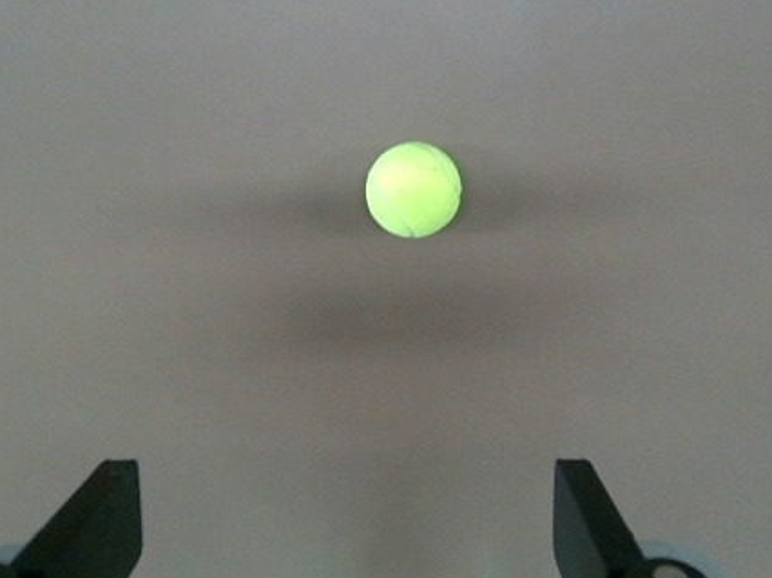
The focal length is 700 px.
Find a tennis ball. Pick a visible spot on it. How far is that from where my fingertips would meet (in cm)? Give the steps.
Where the fingertips would meet: at (349, 470), depth ≈ 16.4 cm
Tennis ball: at (414, 180), depth ≈ 47.4 cm
Forward = object depth - fingertip depth = 47.4 - 16.4 = 31.0 cm
Right of the fingertips ≈ 2.4 cm
Down from the fingertips ≈ -7.9 cm
Straight-line distance = √(forward² + right² + down²) = √(31.0² + 2.4² + (-7.9)²) = 32.1 cm
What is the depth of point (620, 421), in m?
0.56
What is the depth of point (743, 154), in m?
0.50
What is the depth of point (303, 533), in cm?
59.3
